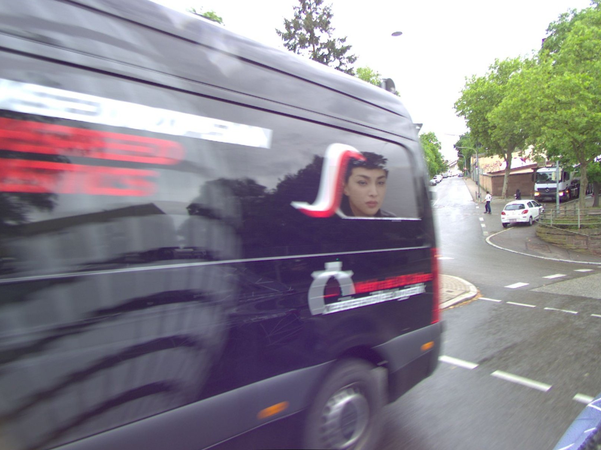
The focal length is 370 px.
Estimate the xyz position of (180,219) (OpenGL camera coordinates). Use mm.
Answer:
(-491, 20, -1518)

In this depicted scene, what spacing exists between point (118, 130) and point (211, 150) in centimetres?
40

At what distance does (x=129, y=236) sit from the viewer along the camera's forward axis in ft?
4.73

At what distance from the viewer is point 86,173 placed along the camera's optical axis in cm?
143

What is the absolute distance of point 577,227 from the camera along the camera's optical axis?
1791 centimetres

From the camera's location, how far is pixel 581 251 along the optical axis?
17.5m

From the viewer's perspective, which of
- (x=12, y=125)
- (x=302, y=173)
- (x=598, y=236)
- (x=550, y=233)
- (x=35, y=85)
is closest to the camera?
(x=12, y=125)

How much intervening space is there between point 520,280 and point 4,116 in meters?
11.0

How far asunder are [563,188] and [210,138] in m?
38.6

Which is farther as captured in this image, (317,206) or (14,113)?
(317,206)

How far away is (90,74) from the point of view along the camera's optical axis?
147 cm

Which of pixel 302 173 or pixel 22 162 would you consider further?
pixel 302 173

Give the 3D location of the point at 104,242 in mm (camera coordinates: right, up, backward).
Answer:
(-742, -62, -1409)

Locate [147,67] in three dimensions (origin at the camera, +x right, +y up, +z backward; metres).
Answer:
(-0.67, 0.66, -1.61)

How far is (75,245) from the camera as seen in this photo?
1360 mm

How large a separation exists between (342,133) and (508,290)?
7.83 meters

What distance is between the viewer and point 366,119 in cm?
245

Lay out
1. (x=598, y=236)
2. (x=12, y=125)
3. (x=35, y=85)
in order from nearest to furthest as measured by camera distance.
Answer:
(x=12, y=125)
(x=35, y=85)
(x=598, y=236)

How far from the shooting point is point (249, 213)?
1.71 meters

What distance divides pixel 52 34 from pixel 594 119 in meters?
19.6

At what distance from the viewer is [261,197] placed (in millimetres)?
1917

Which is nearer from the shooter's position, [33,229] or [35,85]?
[33,229]

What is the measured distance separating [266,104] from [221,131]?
0.38 metres
